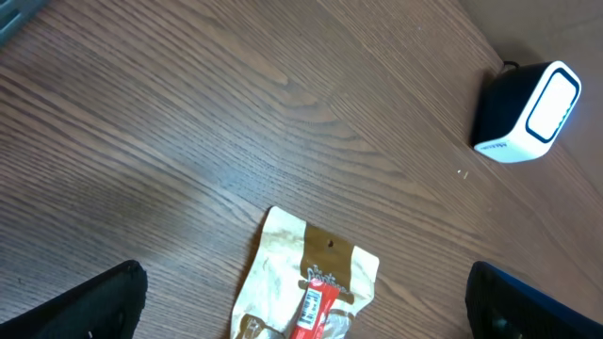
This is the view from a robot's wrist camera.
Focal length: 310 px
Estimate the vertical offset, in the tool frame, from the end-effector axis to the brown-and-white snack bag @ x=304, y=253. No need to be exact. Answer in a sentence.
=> For the arm to point straight at the brown-and-white snack bag @ x=304, y=253, its up/down shift in gripper coordinates is 13 centimeters down.
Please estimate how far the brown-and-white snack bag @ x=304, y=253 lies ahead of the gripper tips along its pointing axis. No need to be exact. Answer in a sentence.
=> The approach depth from the fingertips to the brown-and-white snack bag is about 16 centimeters.
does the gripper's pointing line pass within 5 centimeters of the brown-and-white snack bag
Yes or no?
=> No.
